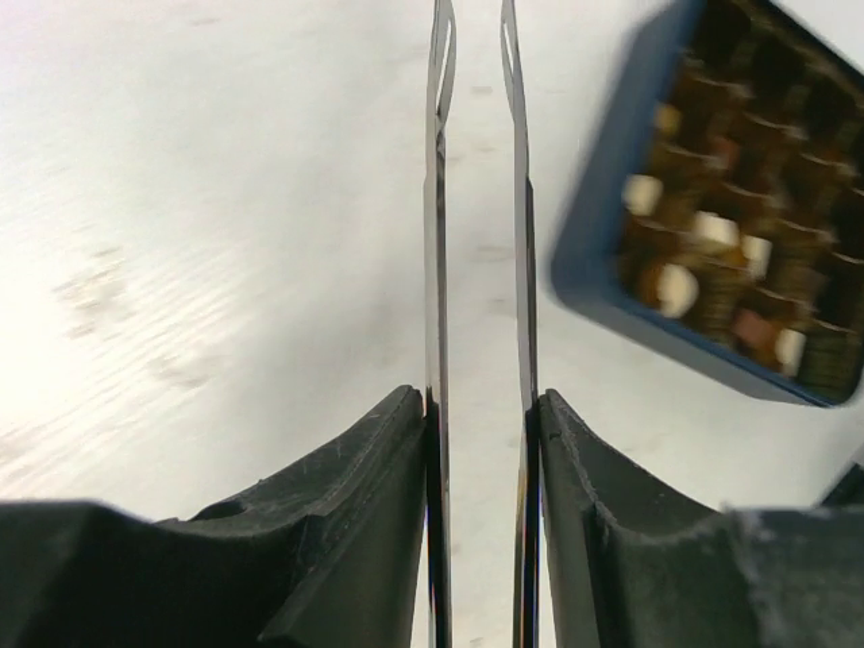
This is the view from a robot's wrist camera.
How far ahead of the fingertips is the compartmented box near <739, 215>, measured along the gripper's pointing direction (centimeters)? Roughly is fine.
17 centimeters
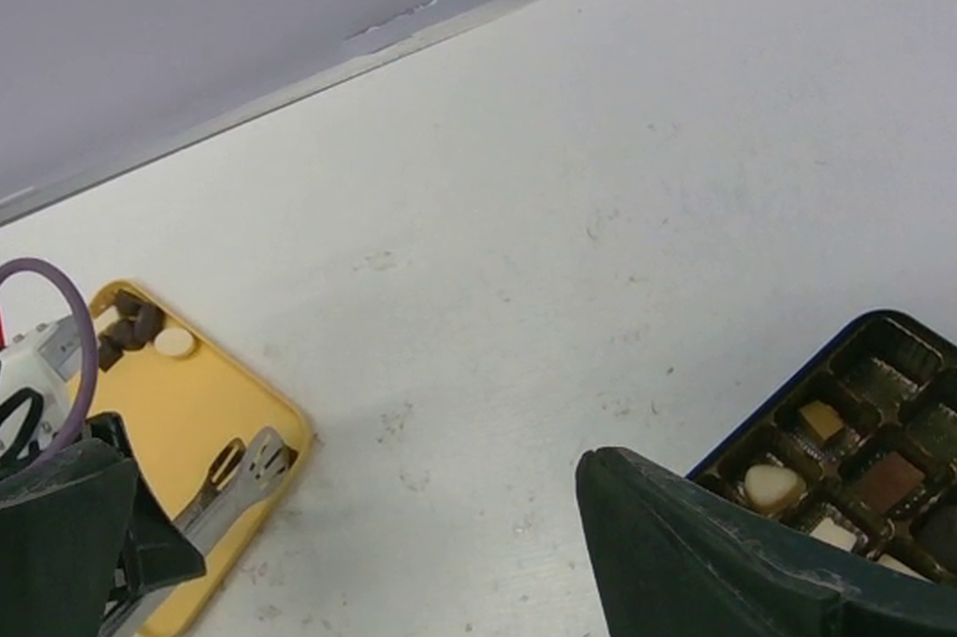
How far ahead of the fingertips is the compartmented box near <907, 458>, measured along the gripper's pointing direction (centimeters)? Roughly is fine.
15 centimeters
